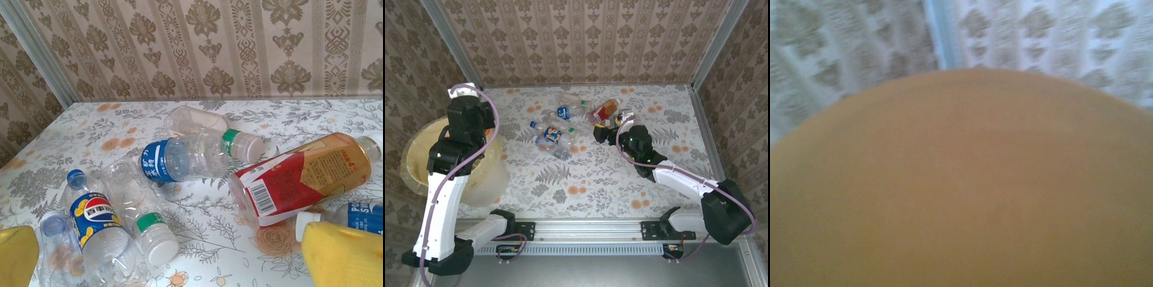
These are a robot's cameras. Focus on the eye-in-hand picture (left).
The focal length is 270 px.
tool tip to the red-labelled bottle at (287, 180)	8.7 in.
